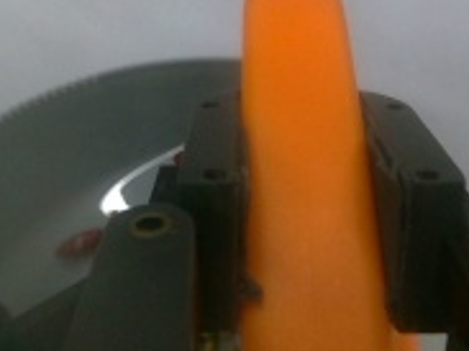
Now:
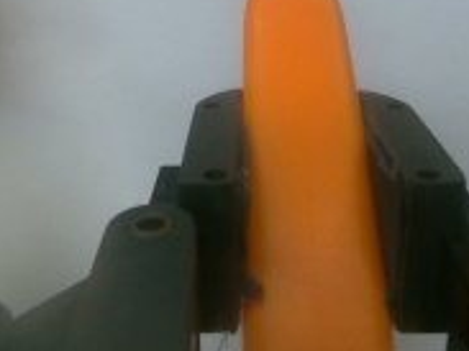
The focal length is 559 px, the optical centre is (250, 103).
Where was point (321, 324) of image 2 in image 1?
moved
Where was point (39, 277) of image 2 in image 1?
out of view
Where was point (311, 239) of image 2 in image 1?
moved
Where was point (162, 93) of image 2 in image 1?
out of view
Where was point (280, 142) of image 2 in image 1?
moved
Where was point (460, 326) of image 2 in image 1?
on the gripper
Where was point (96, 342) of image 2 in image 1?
on the gripper
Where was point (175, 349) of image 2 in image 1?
on the gripper
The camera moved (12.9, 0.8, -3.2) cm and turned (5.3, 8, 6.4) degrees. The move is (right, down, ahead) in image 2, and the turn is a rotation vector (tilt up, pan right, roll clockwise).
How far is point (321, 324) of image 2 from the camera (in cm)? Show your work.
Same point in image 1: it moved, so can't triangulate
Depth by eye ≈ 7.7 cm
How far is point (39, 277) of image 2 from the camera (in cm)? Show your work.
Same point in image 1: out of view, so can't triangulate
Depth by eye ≈ 18.4 cm
